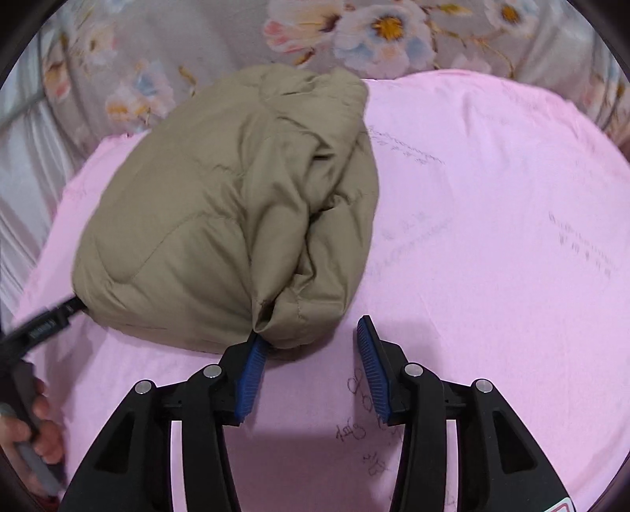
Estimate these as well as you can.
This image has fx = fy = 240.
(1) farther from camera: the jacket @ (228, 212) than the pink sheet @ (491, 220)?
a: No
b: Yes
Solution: a
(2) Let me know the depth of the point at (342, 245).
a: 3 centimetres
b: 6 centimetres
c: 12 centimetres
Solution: c
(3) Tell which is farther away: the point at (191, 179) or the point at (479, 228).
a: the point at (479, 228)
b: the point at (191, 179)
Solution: a
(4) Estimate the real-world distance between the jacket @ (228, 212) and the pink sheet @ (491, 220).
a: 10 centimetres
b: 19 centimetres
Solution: b
